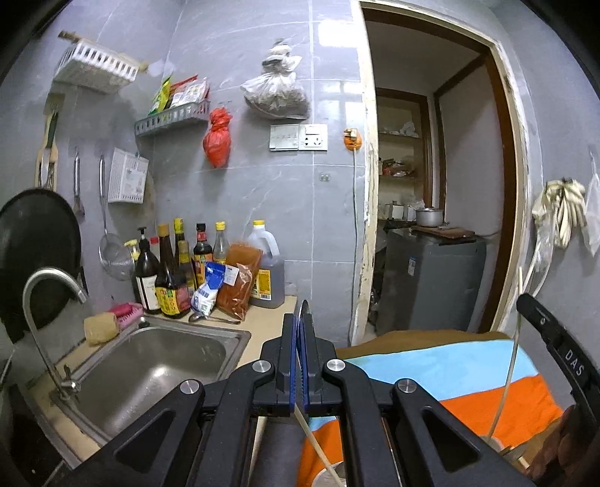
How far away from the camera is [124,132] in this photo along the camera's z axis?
498mm

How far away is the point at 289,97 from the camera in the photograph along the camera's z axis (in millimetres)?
507

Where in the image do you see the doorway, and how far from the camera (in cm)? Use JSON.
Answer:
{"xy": [431, 187], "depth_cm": 165.4}

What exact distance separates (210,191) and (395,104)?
6.218 ft

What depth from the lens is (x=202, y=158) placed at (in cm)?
66.1

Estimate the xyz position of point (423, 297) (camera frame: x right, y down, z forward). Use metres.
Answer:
(0.669, 0.190, 1.078)

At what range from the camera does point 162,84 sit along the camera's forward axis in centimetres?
55.8

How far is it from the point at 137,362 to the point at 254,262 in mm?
448

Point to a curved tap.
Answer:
(48,272)

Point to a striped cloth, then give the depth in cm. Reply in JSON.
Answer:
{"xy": [450, 367], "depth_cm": 35.8}

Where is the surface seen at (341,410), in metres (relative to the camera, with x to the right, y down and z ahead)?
(0.015, 0.048, 0.063)

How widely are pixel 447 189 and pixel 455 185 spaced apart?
13.7cm

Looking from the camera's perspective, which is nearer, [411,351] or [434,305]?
[411,351]

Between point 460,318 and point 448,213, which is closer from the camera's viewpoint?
point 460,318

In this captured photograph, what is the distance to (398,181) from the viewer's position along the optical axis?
72.54 inches

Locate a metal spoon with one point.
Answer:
(303, 305)

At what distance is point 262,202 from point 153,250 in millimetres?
367

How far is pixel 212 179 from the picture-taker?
677 mm

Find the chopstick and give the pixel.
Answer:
(512, 360)

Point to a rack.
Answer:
(94, 67)

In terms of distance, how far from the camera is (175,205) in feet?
2.334

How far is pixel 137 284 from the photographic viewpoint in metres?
0.571
